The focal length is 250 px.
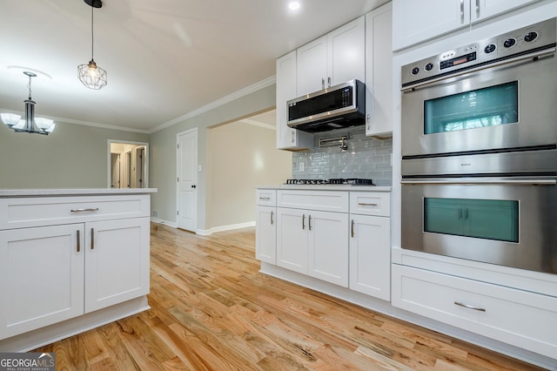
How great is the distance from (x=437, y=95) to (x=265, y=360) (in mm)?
1860

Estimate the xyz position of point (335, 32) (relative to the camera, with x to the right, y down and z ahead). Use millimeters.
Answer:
(551, -1475, 2398)

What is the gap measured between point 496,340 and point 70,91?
5809mm

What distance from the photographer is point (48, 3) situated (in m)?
2.04

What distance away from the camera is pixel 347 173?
262cm

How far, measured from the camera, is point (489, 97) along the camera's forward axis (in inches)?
54.6

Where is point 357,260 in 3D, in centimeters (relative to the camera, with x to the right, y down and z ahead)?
(61, 58, 192)

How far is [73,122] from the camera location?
18.7ft

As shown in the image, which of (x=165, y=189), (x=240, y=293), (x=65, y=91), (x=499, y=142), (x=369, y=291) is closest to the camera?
(x=499, y=142)

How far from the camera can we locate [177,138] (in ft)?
18.6

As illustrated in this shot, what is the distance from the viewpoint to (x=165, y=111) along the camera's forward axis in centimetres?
518

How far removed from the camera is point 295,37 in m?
2.54

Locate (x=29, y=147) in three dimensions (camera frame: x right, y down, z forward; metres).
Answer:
(-5.19, -0.79, 5.16)

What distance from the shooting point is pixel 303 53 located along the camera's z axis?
2.68 metres

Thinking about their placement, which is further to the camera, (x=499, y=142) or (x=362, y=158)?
(x=362, y=158)

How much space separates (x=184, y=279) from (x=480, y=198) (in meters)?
2.51

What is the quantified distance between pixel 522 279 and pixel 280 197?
177 centimetres

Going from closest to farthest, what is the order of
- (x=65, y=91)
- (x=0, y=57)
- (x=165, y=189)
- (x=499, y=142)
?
(x=499, y=142)
(x=0, y=57)
(x=65, y=91)
(x=165, y=189)

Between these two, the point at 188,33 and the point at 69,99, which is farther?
the point at 69,99

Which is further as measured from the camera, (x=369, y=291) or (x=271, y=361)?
(x=369, y=291)

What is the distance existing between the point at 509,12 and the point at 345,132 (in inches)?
58.0

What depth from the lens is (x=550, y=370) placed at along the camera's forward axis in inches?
50.2

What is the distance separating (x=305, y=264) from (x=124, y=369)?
144cm
